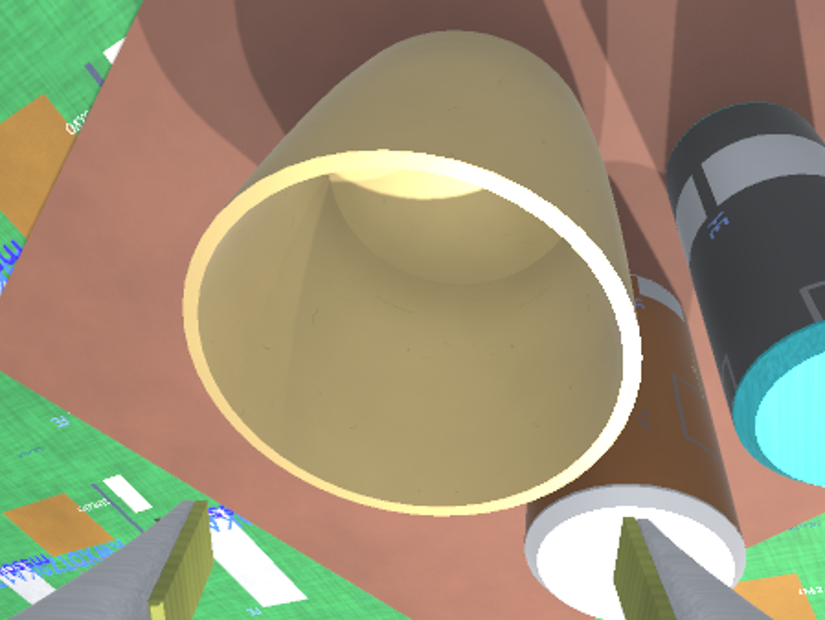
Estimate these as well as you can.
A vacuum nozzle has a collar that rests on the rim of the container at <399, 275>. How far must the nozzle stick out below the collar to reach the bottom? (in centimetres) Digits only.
11.6

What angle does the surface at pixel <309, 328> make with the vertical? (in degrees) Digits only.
2

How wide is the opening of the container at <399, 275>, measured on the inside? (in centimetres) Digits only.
11.2

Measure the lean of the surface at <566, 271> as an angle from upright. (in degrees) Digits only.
5

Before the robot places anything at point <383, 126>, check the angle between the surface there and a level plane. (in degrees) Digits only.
90

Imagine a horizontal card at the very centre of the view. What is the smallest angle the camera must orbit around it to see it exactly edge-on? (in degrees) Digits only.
53

